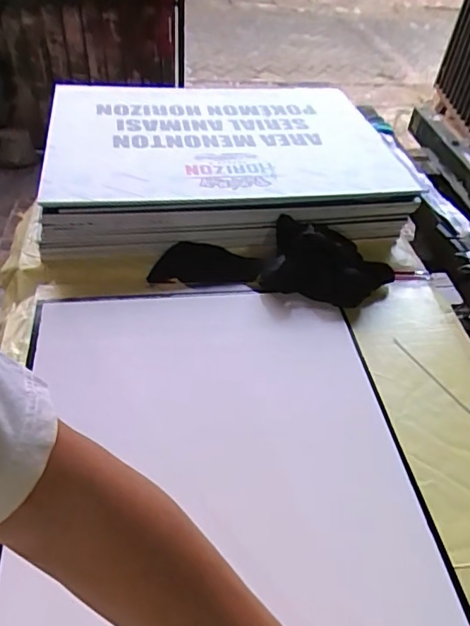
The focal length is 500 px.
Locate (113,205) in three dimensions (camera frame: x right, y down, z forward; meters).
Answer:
(-0.172, -0.153, 0.715)

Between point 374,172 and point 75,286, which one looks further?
point 374,172

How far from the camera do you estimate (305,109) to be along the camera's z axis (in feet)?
3.265

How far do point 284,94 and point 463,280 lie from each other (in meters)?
0.555

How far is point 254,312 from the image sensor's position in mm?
710

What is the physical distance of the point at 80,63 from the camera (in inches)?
101.75

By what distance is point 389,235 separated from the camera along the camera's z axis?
855 mm

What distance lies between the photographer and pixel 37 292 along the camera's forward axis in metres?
0.713

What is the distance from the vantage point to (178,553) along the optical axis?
321mm

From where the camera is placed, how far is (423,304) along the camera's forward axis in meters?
0.748

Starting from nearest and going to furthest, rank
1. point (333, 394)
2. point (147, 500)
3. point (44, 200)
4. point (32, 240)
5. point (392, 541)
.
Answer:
point (147, 500) < point (392, 541) < point (333, 394) < point (44, 200) < point (32, 240)

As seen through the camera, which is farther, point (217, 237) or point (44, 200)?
point (217, 237)

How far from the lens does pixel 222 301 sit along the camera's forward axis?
723 millimetres

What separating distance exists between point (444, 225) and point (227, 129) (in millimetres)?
412

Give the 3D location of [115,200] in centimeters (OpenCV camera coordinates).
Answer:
(-16.9, -15.9, 71.2)

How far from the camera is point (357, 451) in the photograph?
0.564m

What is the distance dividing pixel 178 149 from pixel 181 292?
26.3cm

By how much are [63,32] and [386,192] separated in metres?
2.353

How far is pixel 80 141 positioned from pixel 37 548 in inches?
26.99

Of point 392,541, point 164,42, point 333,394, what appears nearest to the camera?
point 392,541

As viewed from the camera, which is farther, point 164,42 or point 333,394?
point 164,42

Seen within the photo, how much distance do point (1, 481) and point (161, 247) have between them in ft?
1.755

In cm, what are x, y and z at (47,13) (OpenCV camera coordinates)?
(-90.1, -144.5, 242.1)
